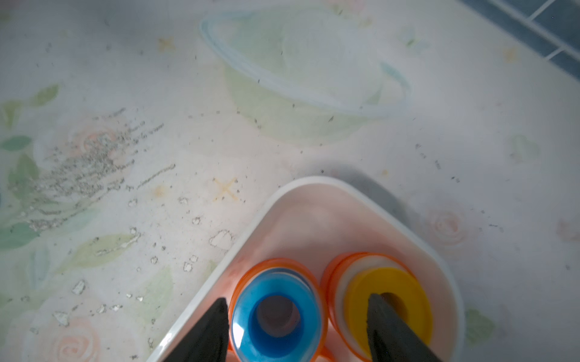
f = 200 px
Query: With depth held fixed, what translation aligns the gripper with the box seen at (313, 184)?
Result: 1.5 cm to the right; 1.9 cm up
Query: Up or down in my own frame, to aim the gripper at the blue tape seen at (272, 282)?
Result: down
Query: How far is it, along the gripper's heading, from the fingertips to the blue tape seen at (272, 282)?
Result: 3.6 cm
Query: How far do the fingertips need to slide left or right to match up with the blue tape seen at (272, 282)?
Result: 1.5 cm to the left
